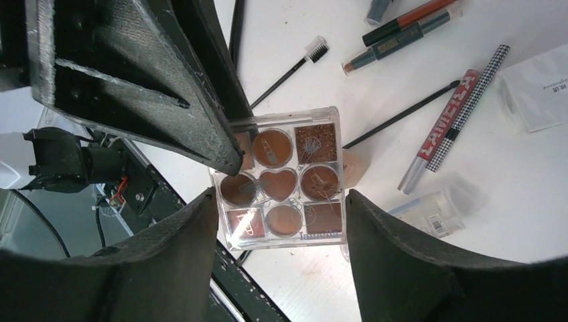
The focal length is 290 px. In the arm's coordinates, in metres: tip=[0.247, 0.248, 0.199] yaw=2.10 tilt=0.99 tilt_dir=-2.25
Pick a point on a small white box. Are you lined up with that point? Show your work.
Small white box: pixel (533, 80)
Spot straight below the gripper: (283, 193)
Offset right in the image ≈ 0.133 m
Offset up in the image ≈ 0.077 m
Image right, in the arm's axes = (cos(yaw), sin(yaw)) = (cos(2.10), sin(2.10)) = (-0.505, 0.863)
Image up, in the arm's axes = (-sin(yaw), cos(yaw)) = (-0.863, -0.505)
Move = offset right × image right + offset up × image up = 0.133 × (-0.505, 0.863) + 0.077 × (-0.863, -0.505) = (-0.134, 0.076) m
Target = tip + move = (0.247, 0.248) + (-0.134, 0.076) = (0.113, 0.324) m
Length of the move = √((-0.134)² + 0.076²) = 0.154 m
Lined up (within 0.02 m)? 0.154 ≥ 0.02, so no
